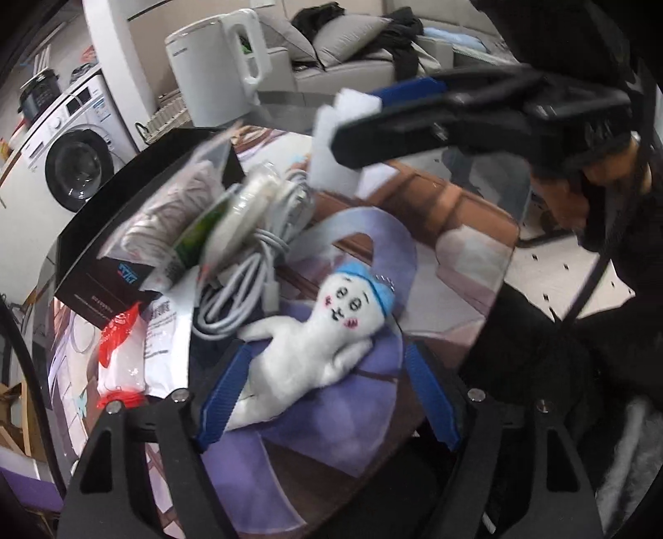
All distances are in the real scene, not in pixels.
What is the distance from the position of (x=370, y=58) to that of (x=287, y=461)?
5.410 ft

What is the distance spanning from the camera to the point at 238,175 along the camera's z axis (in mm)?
192

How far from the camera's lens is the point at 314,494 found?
90mm

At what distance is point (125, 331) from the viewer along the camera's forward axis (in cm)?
11.9

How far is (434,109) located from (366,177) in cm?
15.4

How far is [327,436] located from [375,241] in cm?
12.4

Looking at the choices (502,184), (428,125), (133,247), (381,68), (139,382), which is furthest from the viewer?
(381,68)

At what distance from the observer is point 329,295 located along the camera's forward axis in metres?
0.12

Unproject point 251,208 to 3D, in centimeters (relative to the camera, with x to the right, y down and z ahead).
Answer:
(-4.4, -3.8, 13.5)

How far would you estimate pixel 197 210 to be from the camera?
11.0 centimetres

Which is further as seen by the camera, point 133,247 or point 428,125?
point 133,247

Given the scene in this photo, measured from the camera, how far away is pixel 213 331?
0.387 feet

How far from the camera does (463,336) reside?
0.13 m

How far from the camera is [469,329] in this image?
12.7 cm

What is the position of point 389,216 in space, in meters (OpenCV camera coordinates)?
(0.044, -0.045, 0.183)

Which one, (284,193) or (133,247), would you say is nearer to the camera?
(133,247)

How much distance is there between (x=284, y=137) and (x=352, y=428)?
0.32 m

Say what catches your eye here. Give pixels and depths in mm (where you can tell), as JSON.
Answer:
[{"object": "coiled white cable", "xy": [248, 282]}, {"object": "white plush doll", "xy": [315, 331], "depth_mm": 116}, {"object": "red-and-white packet", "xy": [119, 357], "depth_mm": 110}, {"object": "foam block", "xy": [323, 159], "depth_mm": 96}]
